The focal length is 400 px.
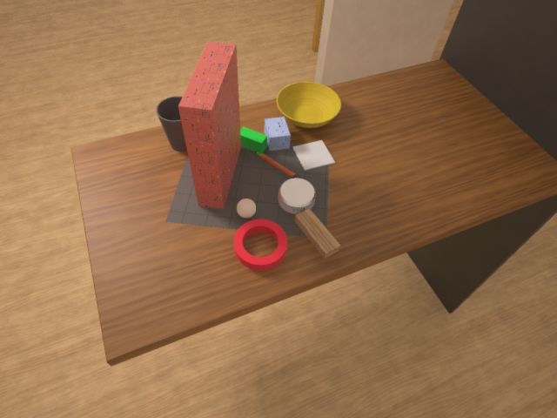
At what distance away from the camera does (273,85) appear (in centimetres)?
255.0

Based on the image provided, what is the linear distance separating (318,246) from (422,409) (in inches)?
39.74

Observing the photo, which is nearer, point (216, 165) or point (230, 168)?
point (216, 165)

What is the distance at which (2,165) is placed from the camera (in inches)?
81.20

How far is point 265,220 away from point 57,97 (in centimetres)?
213.8

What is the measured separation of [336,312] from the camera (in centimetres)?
166.2

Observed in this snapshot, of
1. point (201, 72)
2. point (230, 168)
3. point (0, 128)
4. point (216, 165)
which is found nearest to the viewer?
point (201, 72)

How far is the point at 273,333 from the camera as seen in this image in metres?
1.60

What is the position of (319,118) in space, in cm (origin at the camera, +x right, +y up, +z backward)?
(11.4, 24.7, -108.6)

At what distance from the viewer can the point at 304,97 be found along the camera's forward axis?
1121mm

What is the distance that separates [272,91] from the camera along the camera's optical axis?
251.3 cm

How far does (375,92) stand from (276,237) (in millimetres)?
596

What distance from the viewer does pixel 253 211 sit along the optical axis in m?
0.86

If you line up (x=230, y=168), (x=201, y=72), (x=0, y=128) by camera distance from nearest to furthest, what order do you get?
(x=201, y=72) < (x=230, y=168) < (x=0, y=128)

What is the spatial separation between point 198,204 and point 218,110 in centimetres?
25.4

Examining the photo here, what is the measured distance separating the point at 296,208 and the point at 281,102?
35.9 cm

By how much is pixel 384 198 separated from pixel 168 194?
1.657 feet

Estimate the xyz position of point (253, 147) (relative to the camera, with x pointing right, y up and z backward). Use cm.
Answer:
(-6.3, 15.5, -100.1)

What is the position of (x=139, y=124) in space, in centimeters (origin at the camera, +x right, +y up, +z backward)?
(-80.1, 48.5, -228.3)

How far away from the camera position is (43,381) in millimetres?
1456

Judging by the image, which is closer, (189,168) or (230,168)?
(230,168)

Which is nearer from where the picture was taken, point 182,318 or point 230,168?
point 182,318

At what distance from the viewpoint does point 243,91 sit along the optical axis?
8.220 feet
